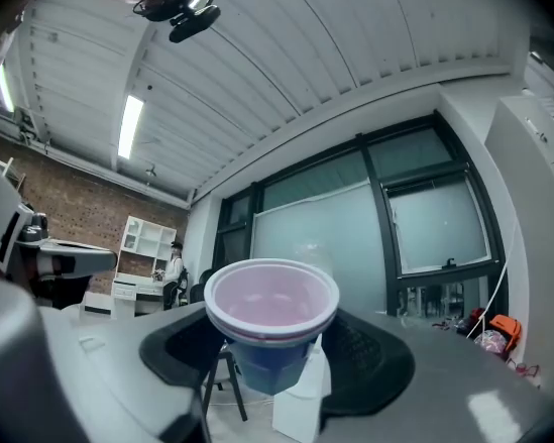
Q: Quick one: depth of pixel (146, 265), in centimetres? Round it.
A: 237 cm.
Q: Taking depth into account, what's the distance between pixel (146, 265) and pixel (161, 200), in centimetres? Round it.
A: The distance is about 143 cm.
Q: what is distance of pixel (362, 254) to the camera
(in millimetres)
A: The camera is 1217 mm from pixel (362, 254).
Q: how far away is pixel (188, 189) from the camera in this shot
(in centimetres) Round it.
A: Approximately 311 cm.
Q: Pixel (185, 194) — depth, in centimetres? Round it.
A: Approximately 327 cm.
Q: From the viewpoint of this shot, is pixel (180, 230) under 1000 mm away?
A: No.
